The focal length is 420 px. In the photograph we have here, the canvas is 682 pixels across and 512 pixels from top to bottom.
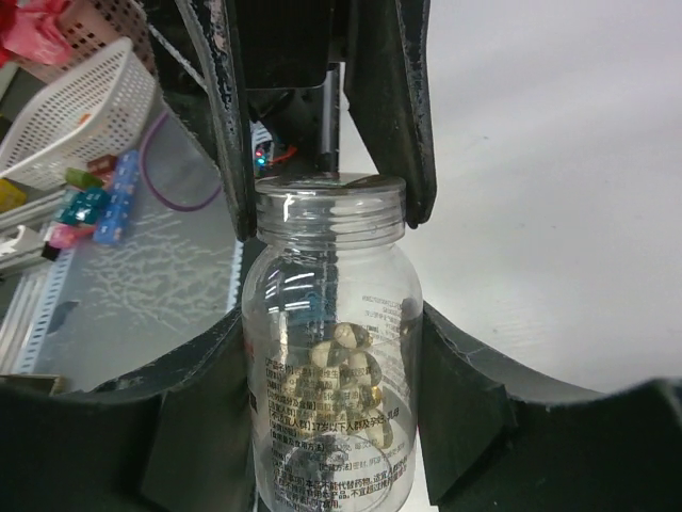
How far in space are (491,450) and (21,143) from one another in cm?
106.7

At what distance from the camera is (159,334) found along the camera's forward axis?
1.686 ft

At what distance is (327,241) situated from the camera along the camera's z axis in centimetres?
9.5

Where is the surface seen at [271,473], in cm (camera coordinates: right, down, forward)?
(-1.8, 5.5, 10.6)

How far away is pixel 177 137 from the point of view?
0.71m

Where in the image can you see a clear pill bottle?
[330, 363]

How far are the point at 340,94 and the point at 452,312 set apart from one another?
1.168 feet

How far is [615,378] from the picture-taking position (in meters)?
0.31

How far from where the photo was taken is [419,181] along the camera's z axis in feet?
0.36

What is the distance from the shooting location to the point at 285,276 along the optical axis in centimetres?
10.0

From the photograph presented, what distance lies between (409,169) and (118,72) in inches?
29.51

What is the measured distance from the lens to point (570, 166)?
393mm

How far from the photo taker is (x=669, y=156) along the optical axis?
0.36 meters

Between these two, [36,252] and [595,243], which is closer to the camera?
[595,243]

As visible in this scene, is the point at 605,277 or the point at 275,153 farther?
the point at 275,153

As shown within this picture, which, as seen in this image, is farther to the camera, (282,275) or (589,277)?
(589,277)

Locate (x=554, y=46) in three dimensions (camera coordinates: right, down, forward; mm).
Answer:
(241, -237, 463)

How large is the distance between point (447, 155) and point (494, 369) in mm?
409
